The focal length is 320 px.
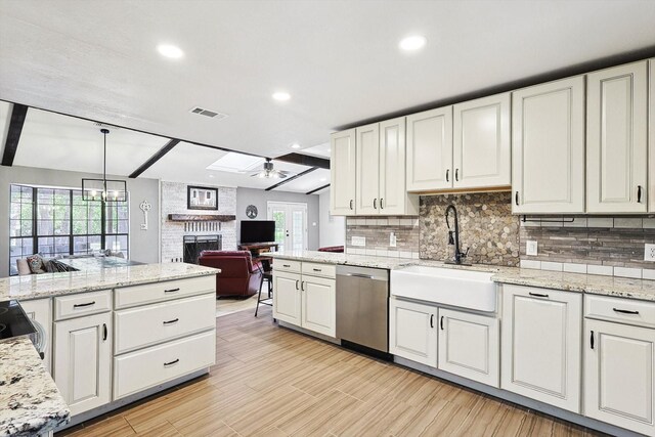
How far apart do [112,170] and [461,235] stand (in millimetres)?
6909

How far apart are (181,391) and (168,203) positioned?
20.0ft

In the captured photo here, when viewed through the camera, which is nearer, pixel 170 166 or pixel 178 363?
pixel 178 363

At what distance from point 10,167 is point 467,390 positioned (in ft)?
25.6

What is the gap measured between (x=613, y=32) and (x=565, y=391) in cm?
219

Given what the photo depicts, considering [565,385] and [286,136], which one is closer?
[565,385]

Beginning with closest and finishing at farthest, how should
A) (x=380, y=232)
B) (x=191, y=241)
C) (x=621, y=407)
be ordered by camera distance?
(x=621, y=407), (x=380, y=232), (x=191, y=241)

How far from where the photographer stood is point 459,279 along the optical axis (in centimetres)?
243

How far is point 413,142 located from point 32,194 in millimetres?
7036

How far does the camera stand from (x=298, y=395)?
2445 millimetres

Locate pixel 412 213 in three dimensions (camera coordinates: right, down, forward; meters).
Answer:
(0.87, -0.05, 3.31)

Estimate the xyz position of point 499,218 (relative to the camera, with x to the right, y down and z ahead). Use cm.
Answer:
(154, 0, 289)

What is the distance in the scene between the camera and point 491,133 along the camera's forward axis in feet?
8.69

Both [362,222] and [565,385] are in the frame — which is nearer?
[565,385]

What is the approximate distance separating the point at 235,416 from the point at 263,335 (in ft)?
5.04

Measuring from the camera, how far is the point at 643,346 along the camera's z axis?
5.90 ft

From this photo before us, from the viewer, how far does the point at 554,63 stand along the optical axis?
2281 mm

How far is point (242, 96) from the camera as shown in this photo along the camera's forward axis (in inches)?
111

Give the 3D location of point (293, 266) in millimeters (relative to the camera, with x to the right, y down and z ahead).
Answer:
(-391, 549, 3697)

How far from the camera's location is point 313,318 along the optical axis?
3.50 meters

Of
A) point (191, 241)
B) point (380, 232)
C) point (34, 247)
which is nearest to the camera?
point (380, 232)

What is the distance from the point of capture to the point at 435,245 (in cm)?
328

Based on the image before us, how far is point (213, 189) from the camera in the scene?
8.61m
